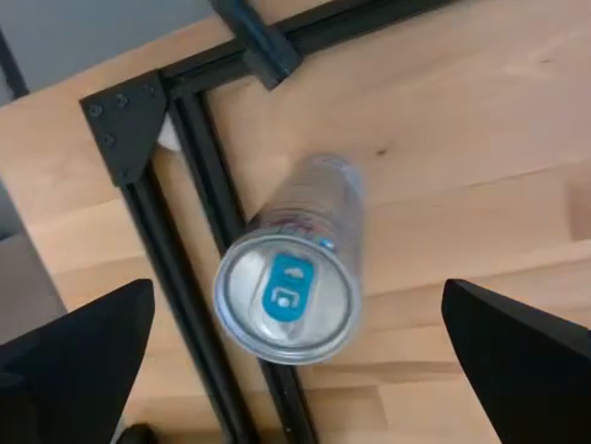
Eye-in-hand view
0.05 m forward along the gripper axis — would that still leave it short of the silver can at 287,279? Reply YES or NO. -> NO
